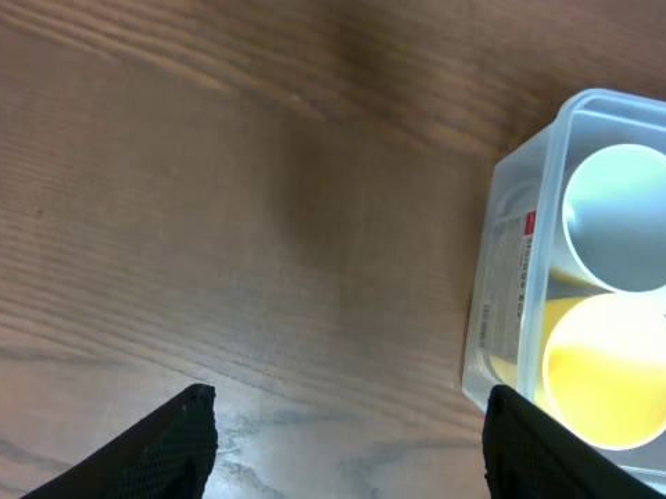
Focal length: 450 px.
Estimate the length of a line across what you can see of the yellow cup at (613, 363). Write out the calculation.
Actual size ~ 7.1 cm
Endpoints: (604, 447), (621, 296)
Size in pixels = sqrt((621 - 604)**2 + (447 - 296)**2) = 152 px
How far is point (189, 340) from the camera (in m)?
0.278
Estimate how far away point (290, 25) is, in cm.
29.7
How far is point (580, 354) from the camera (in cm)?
25.3
